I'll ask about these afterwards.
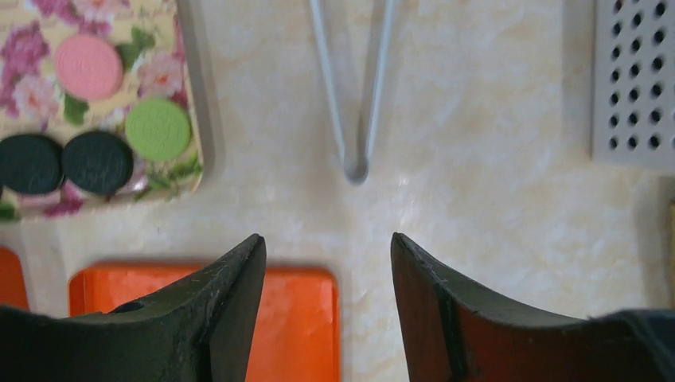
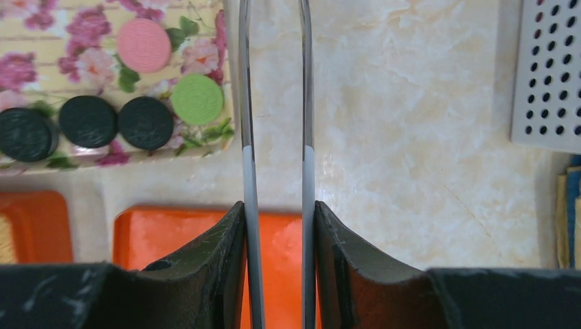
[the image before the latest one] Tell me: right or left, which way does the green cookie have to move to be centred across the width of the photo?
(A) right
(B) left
A
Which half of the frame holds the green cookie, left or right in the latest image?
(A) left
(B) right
A
